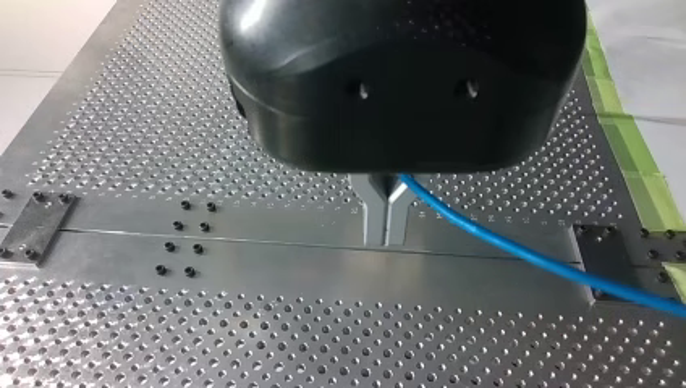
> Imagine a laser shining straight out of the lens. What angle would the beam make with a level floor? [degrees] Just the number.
48
